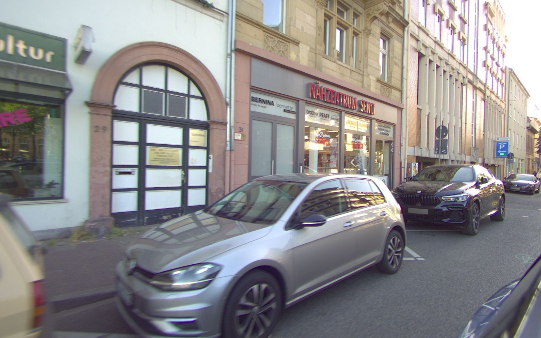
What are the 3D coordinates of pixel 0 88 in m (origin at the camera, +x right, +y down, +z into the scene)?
(-4.37, -1.22, 4.60)

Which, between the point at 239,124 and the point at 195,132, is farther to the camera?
the point at 239,124

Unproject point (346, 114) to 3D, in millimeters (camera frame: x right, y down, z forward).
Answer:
(3252, -2022, 11381)

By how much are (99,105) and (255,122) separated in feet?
13.0

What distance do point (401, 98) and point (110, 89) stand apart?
1344 centimetres

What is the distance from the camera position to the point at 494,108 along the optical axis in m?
28.7

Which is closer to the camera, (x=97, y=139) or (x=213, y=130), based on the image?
(x=97, y=139)

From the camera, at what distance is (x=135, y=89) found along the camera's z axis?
616cm

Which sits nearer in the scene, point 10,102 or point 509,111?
point 10,102

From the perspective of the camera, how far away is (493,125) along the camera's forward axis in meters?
27.9

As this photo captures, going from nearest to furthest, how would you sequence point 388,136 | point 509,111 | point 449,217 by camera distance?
point 449,217 → point 388,136 → point 509,111

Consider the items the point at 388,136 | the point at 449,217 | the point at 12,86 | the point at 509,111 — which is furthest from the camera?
the point at 509,111

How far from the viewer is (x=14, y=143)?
884 centimetres

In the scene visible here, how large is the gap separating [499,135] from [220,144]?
3282cm

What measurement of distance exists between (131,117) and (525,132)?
53.8 meters

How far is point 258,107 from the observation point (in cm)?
846

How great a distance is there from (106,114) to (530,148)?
6197cm

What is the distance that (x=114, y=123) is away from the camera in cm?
589

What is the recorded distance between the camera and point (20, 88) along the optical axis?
5163mm

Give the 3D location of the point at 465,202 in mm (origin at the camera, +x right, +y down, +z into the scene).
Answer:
(4470, 791, 6307)

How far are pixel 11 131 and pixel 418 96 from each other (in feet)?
59.1

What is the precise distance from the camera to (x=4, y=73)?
3893 mm

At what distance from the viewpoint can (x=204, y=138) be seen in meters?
7.27
